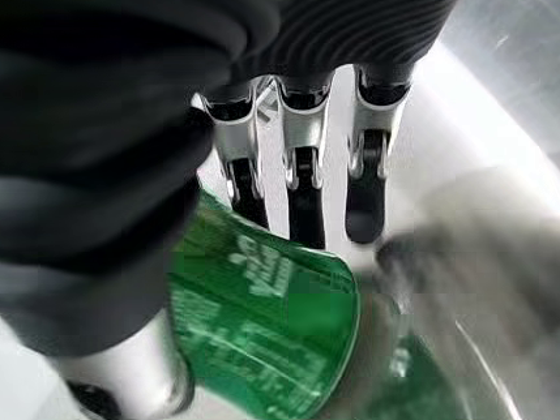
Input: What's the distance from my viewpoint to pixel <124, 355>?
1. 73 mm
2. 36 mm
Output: 1.
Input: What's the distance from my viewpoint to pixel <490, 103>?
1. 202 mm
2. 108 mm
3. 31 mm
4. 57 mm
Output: 1.
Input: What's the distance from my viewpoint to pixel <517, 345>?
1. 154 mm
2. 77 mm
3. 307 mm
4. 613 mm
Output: 1.
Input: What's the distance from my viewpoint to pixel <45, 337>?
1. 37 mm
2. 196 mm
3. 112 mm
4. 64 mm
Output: 4.
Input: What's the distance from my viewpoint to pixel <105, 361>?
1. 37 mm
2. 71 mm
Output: 2.
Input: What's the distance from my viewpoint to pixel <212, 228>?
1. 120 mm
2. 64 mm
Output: 1.
